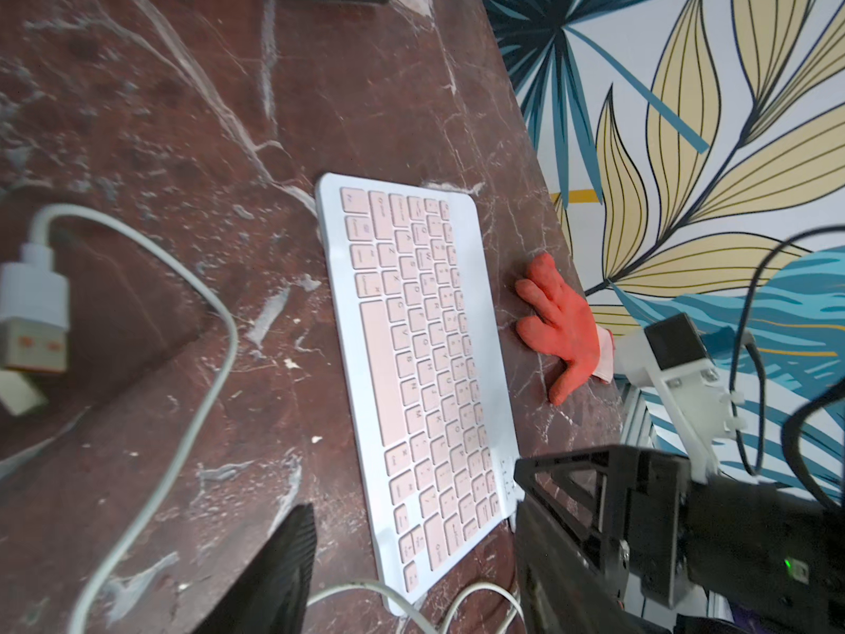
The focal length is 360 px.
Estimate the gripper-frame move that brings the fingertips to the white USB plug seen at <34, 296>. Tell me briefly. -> That's 11.8 centimetres left, 4.3 centimetres up and 3.9 centimetres forward.
